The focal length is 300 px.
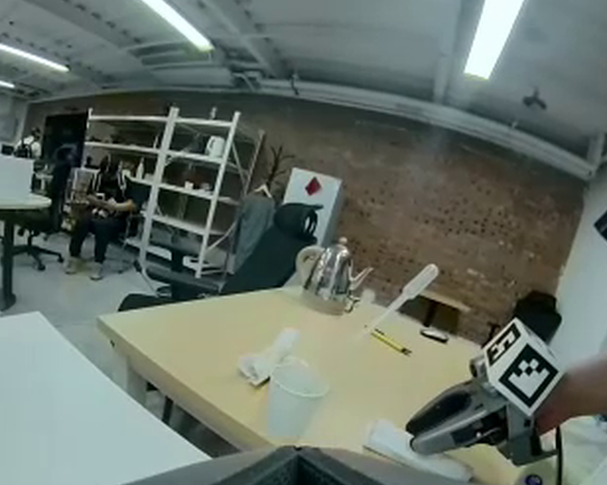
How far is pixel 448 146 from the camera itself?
328.8 cm

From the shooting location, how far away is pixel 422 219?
329.8 centimetres

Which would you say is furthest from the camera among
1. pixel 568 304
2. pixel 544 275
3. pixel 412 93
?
pixel 412 93

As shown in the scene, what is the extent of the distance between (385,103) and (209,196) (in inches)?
87.62

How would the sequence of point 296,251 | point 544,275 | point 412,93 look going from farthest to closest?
point 412,93 → point 544,275 → point 296,251

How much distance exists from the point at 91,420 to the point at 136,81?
18.513 feet

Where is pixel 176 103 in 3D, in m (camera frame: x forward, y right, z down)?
(4.300, -1.880, -2.172)

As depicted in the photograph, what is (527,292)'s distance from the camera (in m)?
2.880

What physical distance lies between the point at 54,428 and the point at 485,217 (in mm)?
3719

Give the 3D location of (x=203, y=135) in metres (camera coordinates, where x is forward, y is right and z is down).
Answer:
(3.848, -1.283, -1.447)

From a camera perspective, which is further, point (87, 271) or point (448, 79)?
point (448, 79)

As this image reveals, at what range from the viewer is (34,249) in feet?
7.728

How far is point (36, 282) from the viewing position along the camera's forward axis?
1.942 m

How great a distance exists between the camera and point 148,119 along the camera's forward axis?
11.861ft

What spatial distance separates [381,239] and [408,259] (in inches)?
15.02

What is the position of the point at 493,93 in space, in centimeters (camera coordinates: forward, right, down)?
(276.2, 192.1, -159.6)

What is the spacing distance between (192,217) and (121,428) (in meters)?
3.924

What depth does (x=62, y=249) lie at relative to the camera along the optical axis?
111.52 inches

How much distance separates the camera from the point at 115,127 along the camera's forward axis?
4.141 meters

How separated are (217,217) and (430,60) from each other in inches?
117.43

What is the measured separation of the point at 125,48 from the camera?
11.074ft

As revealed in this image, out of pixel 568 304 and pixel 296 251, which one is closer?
pixel 296 251

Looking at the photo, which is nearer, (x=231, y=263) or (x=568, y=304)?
(x=568, y=304)
